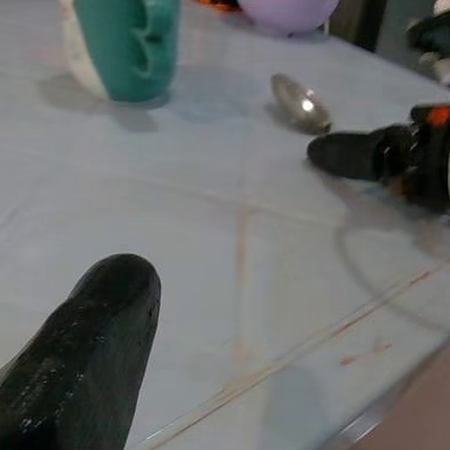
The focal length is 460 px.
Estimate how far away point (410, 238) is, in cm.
26.5
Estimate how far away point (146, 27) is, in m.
0.28
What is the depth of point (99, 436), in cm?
6.8
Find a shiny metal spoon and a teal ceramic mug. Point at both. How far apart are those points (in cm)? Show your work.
Shiny metal spoon: pixel (302, 105), depth ≈ 34.3 cm
Teal ceramic mug: pixel (120, 32), depth ≈ 27.6 cm
Offset in the image plane ≈ 11.6 cm
Depth offset = 34.3 - 27.6 = 6.7 cm
Total distance = √(offset in the image plane² + depth offset²) = √(11.6² + 6.7²) = 13.4 cm
